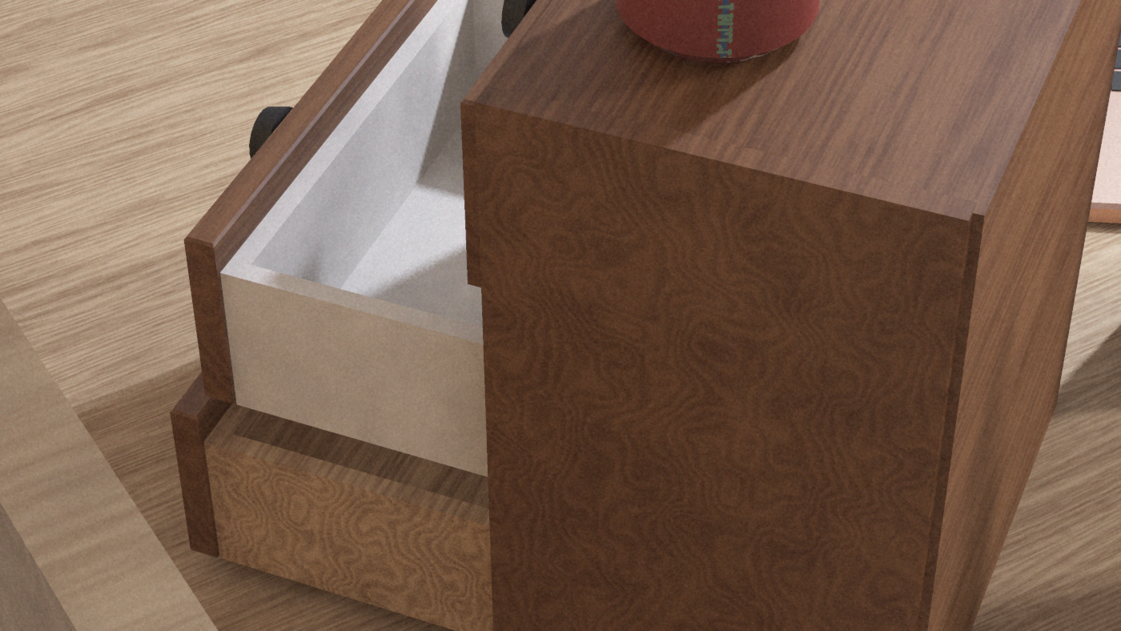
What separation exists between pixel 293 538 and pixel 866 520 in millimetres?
254

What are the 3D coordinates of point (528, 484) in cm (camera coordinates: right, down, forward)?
(-1.1, 5.9, 85.5)

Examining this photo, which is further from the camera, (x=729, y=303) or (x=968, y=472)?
(x=968, y=472)

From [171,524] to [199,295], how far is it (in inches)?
6.20

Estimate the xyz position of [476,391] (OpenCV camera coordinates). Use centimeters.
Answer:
(-2.9, 2.6, 85.9)

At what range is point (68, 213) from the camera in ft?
3.804

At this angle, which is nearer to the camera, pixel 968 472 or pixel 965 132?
pixel 965 132

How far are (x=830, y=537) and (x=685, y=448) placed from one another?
56 mm

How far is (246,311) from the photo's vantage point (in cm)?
88.0

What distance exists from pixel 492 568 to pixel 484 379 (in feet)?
0.257

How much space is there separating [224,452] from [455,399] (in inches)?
4.58

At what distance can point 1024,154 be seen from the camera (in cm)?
76.0

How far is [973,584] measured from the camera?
92.5cm

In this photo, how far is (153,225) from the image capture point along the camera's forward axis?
1152 millimetres

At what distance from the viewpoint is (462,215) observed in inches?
39.15

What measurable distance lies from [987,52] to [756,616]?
0.700 ft

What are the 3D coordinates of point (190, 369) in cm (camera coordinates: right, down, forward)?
(-16.2, 2.4, 107.6)

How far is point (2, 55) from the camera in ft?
4.125

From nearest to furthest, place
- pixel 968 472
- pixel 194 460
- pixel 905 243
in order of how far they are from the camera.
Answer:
1. pixel 905 243
2. pixel 968 472
3. pixel 194 460

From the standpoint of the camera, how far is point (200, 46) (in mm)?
1263

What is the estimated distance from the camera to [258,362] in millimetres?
895

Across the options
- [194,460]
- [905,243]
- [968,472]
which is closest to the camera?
[905,243]

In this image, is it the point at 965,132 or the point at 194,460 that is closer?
the point at 965,132
